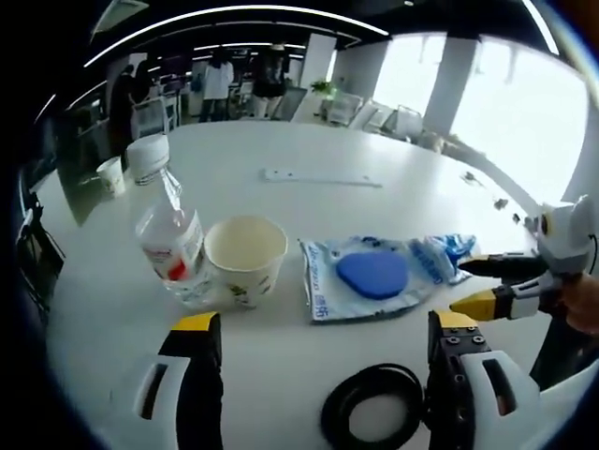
Of the surface at (427,376) and the surface at (401,295), which sits deeper in the scene?
the surface at (401,295)
How far from the camera would you say the surface at (417,301) is in cm?
22.7 centimetres
the depth at the surface at (193,118) in cm?
272.1 centimetres
Can you tell how far the surface at (221,82) is from the camera in cm?
181.9 centimetres
